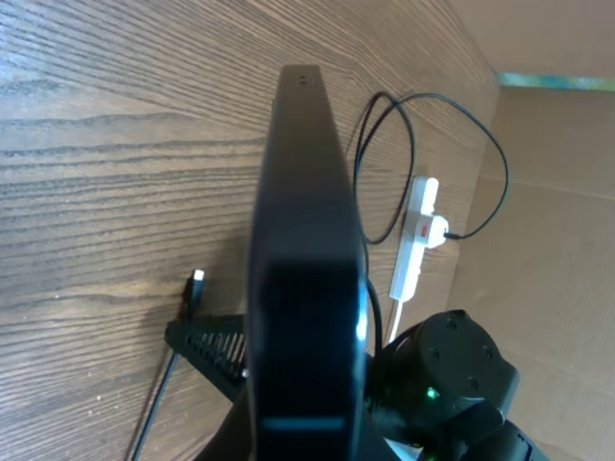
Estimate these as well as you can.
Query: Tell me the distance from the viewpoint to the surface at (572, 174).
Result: About 87.5 centimetres
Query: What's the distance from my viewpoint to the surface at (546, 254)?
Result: About 90.3 centimetres
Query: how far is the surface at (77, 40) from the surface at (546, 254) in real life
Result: About 95.0 centimetres
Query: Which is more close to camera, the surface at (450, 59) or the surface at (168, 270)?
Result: The surface at (168, 270)
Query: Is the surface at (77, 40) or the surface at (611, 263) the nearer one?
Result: The surface at (77, 40)
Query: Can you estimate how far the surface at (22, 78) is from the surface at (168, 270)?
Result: About 15.5 centimetres
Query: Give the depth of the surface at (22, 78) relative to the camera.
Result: About 20.9 centimetres
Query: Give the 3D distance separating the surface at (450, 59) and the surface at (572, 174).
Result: About 42.1 centimetres
